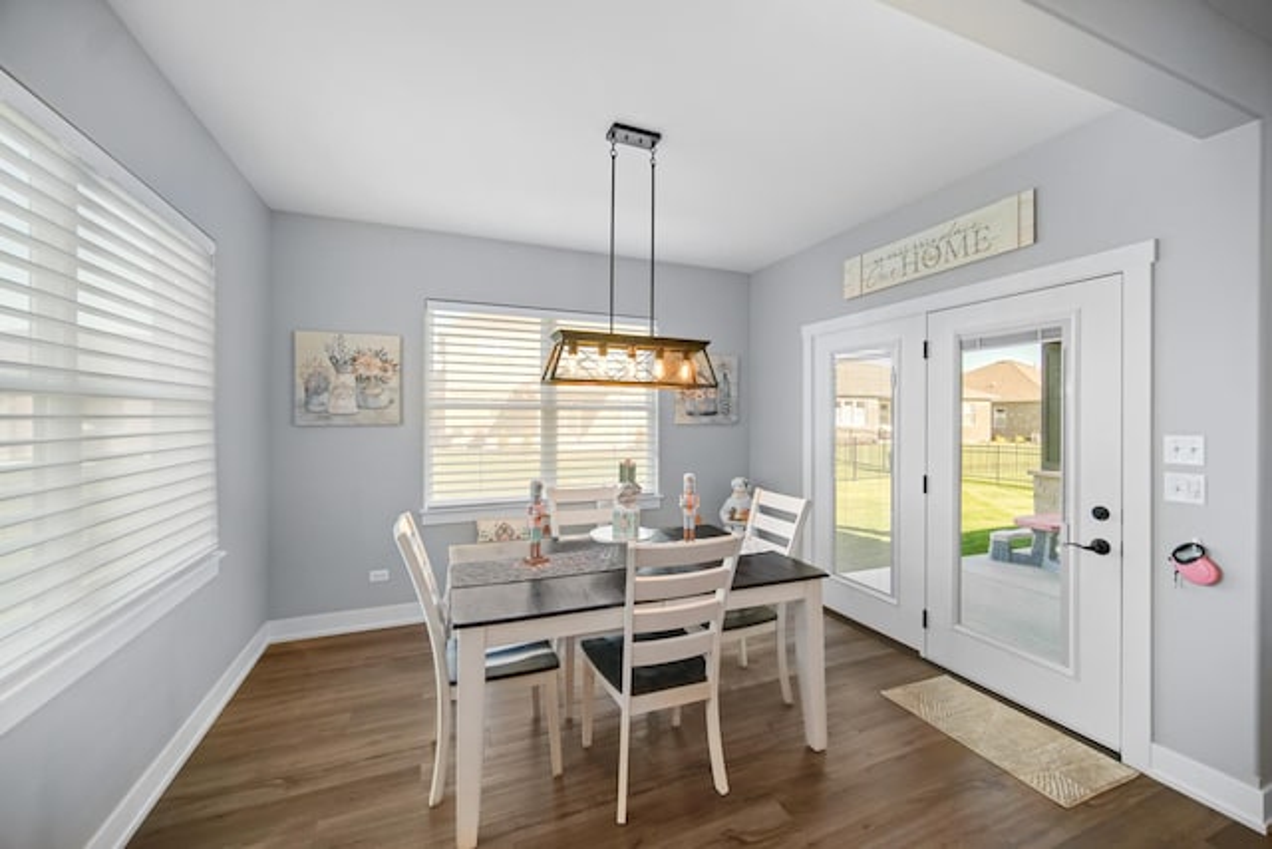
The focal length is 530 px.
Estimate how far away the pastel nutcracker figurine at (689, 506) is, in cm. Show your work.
Opposite edges: (689, 472), (689, 540)
Physical span ≈ 34.1 cm
Span in pixels = 540 - 472 = 68 px
Depth = focal length * physical span / span in pixels = 530 * 34.1 / 68 = 265.8 cm
